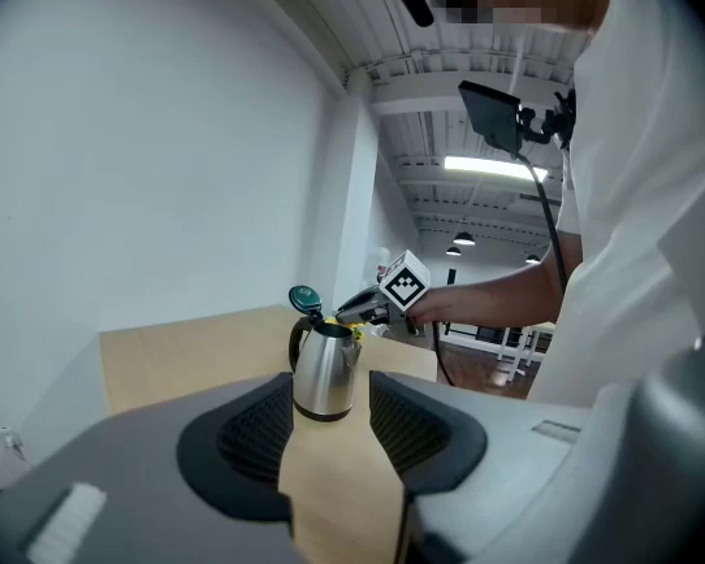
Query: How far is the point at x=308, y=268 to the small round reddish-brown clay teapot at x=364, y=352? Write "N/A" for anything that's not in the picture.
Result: N/A
Query: camera to the point at x=448, y=209 distance pls
Result: Approximately 463 cm
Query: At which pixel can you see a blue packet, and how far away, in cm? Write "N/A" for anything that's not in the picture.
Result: N/A
Query: how far the distant teapot at x=323, y=373 from the point at x=489, y=211
Write "N/A" for anything that's not in the picture.
Result: Approximately 555 cm
